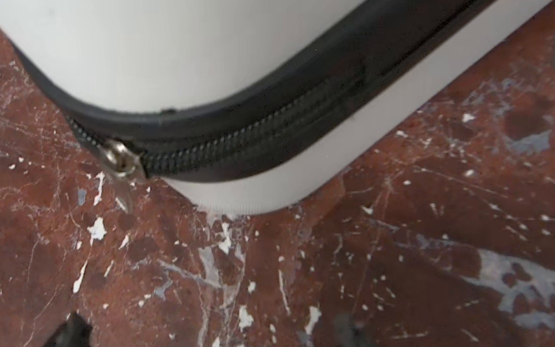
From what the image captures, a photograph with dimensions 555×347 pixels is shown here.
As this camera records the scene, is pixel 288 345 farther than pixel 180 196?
No

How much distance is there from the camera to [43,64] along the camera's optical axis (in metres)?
0.094

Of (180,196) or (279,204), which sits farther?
(180,196)

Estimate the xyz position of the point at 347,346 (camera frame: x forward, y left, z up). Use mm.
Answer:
(103, -13, -33)

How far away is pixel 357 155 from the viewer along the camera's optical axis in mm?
209

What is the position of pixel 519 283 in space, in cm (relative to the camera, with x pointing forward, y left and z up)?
(19.8, -9.1, -3.7)

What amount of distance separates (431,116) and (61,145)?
0.194 m

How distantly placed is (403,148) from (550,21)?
0.095m

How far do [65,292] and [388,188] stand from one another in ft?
0.520

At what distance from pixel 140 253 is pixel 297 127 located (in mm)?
125

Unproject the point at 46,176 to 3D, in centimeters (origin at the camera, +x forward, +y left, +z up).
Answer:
(22.8, 12.8, -0.2)

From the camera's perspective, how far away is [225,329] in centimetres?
20.0

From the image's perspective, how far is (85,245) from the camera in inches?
8.48

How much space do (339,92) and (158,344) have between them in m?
0.137

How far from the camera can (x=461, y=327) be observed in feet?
0.639

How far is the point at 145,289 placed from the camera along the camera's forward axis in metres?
0.207

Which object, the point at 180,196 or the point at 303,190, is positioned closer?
the point at 303,190

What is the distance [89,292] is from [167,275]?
3.9 centimetres

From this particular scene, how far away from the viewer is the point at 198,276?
0.680ft

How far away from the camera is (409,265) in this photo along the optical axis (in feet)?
0.664

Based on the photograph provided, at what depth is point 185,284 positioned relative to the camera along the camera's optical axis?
20.6 cm
